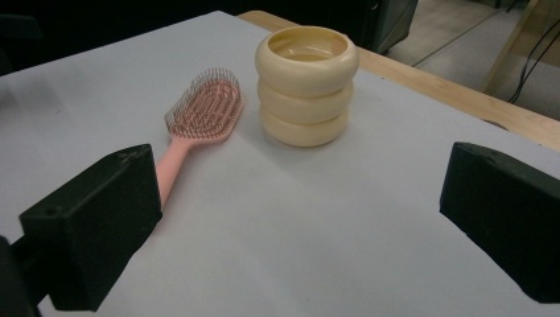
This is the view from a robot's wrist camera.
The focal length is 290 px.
(1) If a scanner swept across the photo starting from its right edge, which would it reach first, the cup or the hairbrush?
Solution: the cup
(2) Which side of the hairbrush would I tap, left or right as seen in the image, to move it closer to the cup?
Solution: left
